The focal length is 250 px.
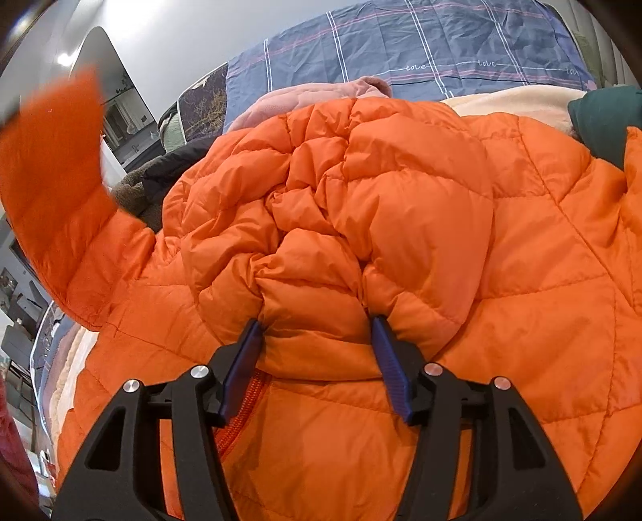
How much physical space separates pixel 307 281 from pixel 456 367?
7.6 cm

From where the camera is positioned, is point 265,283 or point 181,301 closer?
point 265,283

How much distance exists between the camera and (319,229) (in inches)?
4.67

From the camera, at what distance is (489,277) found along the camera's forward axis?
0.314 ft

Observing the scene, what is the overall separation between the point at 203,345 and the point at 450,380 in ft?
0.413

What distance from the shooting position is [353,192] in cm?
11.2

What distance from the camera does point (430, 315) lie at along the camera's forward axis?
0.092 meters

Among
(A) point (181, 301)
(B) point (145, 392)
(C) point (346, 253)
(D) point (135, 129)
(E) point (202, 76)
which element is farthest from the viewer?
(D) point (135, 129)

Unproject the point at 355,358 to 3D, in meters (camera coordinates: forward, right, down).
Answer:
(0.099, 0.016, 0.041)

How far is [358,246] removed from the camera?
109mm

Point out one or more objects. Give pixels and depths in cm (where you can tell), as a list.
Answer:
- bunched hood (313, 289): 10.8 cm
- bed (421, 52)

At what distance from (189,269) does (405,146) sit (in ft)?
0.427

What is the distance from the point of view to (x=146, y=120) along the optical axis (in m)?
2.604

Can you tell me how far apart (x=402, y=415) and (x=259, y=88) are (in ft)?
3.608

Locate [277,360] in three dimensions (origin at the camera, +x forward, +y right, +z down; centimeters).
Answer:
(10.8, -1.8, 4.6)

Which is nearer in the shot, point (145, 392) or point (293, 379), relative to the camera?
point (145, 392)

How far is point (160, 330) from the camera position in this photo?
14.8cm

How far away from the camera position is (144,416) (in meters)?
0.053
